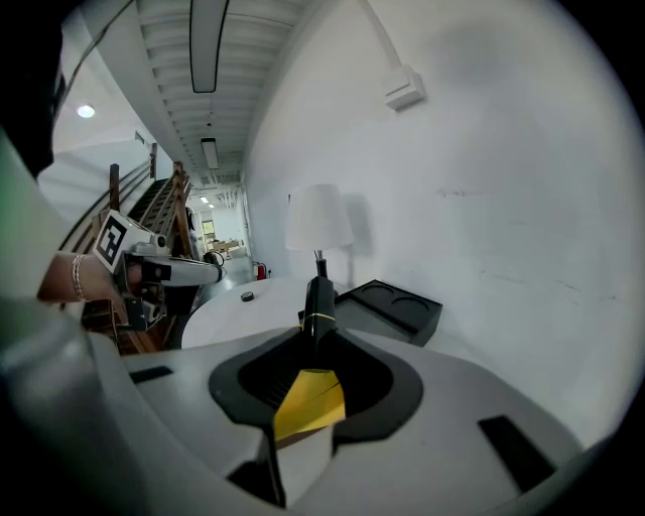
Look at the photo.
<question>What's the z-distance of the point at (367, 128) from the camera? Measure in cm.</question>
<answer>36 centimeters, roughly.</answer>
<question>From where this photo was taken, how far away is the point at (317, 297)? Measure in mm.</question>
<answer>Depth: 119 millimeters.</answer>
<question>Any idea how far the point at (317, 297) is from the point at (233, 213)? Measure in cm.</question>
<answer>I'd say 508 centimeters.</answer>
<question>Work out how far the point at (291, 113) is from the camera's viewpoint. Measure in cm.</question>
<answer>The camera is 70 centimeters from the point at (291, 113).</answer>
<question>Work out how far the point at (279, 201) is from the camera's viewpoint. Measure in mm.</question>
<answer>Close to 1113 millimeters.</answer>
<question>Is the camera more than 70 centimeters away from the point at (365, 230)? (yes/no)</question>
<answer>No.</answer>
